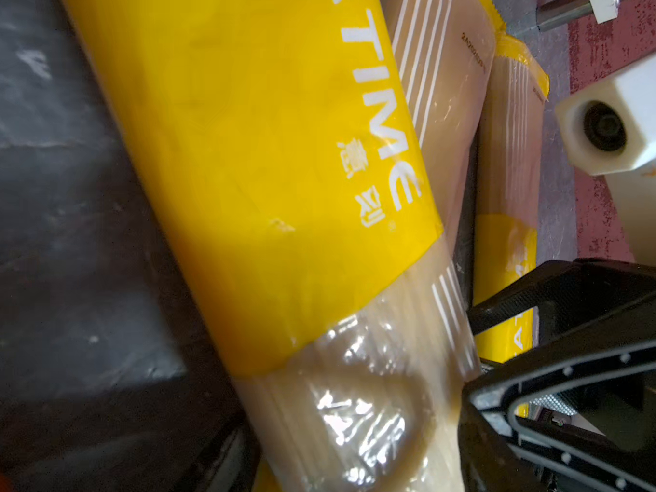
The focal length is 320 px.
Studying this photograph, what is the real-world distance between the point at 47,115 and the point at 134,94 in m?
0.024

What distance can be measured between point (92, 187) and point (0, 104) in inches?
0.82

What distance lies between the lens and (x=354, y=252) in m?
0.083

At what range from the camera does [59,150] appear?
7.9cm

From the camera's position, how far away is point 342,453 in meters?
0.081

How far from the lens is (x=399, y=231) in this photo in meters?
0.091

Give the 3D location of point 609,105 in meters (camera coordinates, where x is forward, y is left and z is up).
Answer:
(0.101, -0.096, 0.045)

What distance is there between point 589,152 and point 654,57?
0.106ft

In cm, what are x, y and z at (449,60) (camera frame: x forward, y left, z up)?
(15.8, -6.2, 8.8)

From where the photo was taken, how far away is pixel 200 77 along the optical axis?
68 millimetres

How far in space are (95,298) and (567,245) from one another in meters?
0.513

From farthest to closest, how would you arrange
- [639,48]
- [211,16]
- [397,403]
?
[639,48] > [397,403] > [211,16]

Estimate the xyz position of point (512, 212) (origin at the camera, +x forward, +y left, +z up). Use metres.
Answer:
(0.213, -0.127, 0.021)

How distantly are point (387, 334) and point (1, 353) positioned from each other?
84 millimetres

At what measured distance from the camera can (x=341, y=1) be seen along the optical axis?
83 mm

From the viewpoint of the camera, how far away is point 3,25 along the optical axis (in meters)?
0.073

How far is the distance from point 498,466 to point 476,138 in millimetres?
206

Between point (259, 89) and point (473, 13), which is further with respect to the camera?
point (473, 13)

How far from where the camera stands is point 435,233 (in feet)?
0.336

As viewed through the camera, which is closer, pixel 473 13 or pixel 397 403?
pixel 397 403

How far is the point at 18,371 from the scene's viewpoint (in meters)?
0.075

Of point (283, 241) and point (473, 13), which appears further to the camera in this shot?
point (473, 13)

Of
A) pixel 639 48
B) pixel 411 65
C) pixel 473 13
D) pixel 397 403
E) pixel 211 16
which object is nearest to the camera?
pixel 211 16
